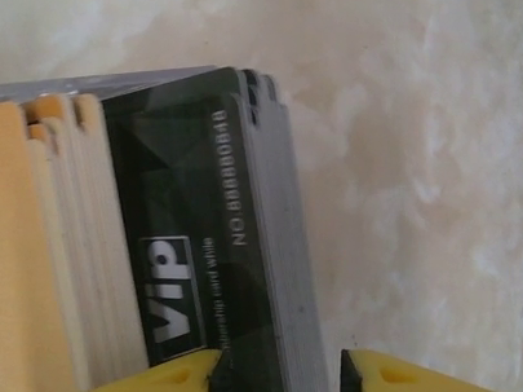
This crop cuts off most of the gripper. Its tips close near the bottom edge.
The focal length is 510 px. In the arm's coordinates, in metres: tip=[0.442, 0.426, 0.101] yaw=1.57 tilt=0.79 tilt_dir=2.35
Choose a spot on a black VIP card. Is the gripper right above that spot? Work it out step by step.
Black VIP card: pixel (194, 255)
Spot straight below the gripper: (260, 363)
Error right in the picture ≈ -0.008 m
Error up in the picture ≈ 0.021 m
Picture right, in the arm's axes = (cos(yaw), sin(yaw)) = (cos(1.57), sin(1.57)) = (0.001, 1.000)
Picture up, in the arm's axes = (-sin(yaw), cos(yaw)) = (-1.000, 0.001)
Move = error right × picture right + error up × picture up = -0.008 × (0.001, 1.000) + 0.021 × (-1.000, 0.001) = (-0.021, -0.008) m
Goal = tip + move = (0.442, 0.426) + (-0.021, -0.008) = (0.421, 0.418) m
Length of the move = √((-0.021)² + (-0.008)²) = 0.022 m
Lined up (within 0.02 m)? 0.022 ≥ 0.02, so no
